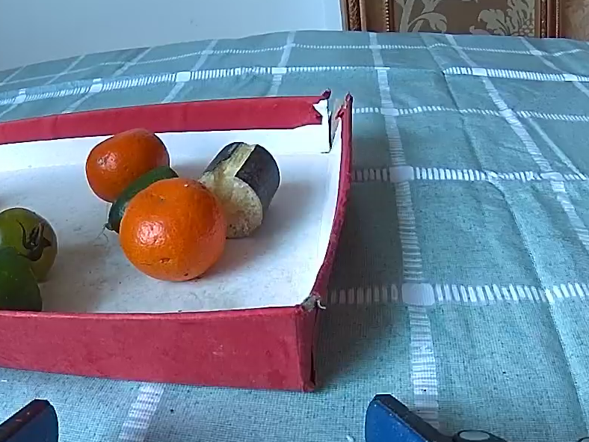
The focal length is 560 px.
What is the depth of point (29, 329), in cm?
17.8
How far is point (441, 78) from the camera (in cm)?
41.8
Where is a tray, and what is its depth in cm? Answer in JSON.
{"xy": [241, 324], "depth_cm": 16.0}
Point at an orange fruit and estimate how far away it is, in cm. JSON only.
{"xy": [174, 226], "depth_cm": 21.6}
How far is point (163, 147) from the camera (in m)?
0.280
